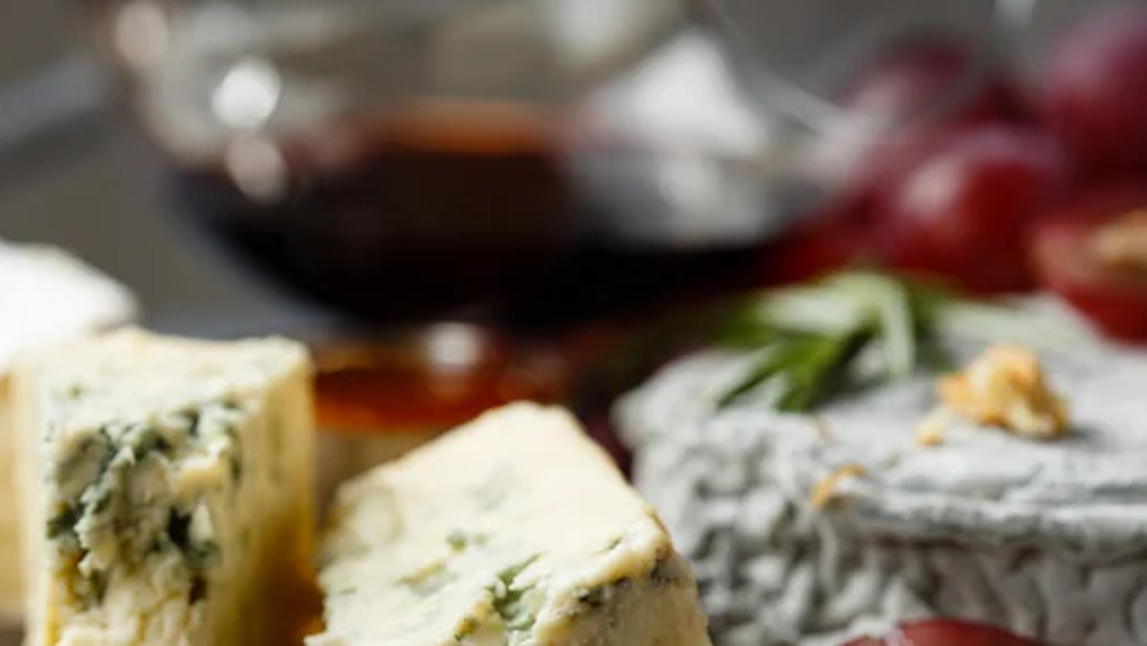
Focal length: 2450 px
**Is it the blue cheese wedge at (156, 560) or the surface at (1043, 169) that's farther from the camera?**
the surface at (1043, 169)

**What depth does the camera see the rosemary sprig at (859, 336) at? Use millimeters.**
274 mm

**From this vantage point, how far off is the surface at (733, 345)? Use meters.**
0.286 m

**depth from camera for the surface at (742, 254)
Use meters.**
0.332 m

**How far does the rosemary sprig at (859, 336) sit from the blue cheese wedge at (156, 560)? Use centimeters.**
9.1 cm

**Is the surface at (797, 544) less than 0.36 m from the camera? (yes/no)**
yes

